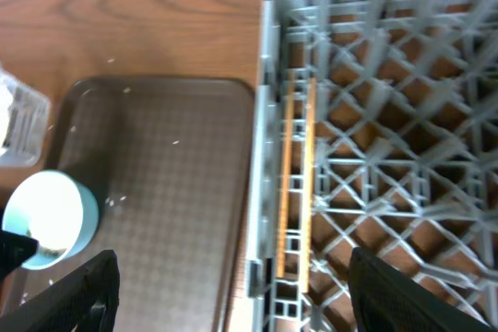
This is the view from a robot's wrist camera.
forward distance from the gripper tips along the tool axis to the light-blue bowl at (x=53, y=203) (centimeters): 27.5
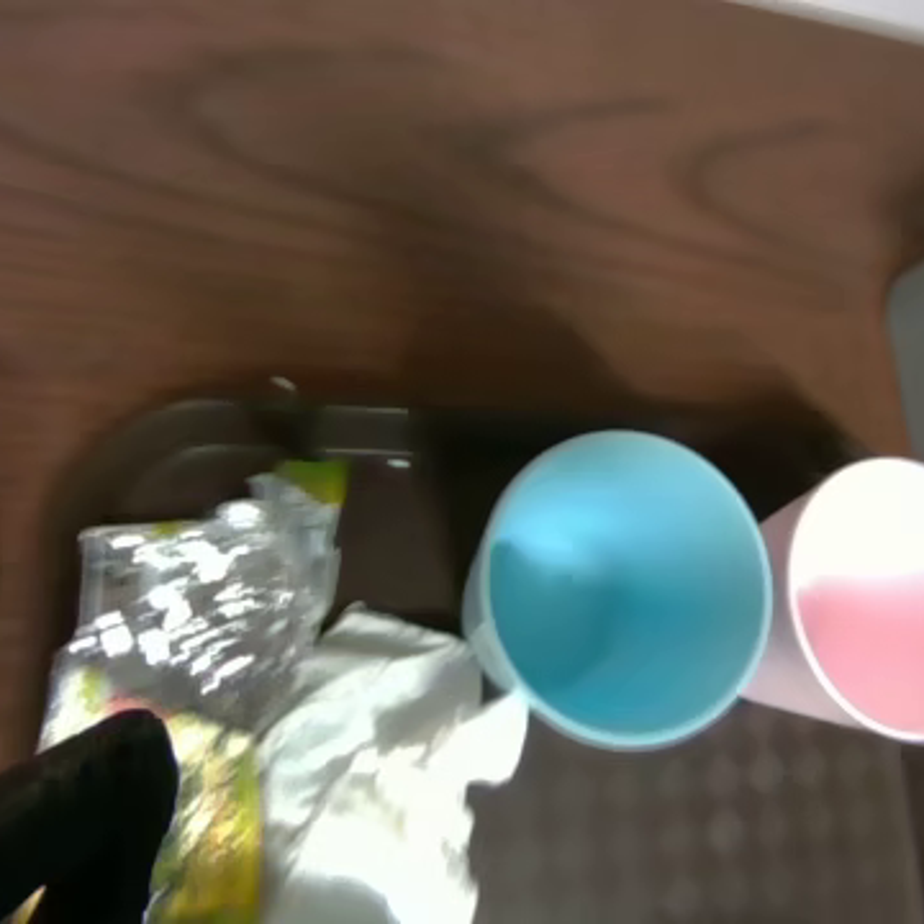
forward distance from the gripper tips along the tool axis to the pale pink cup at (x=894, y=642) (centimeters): 13.8
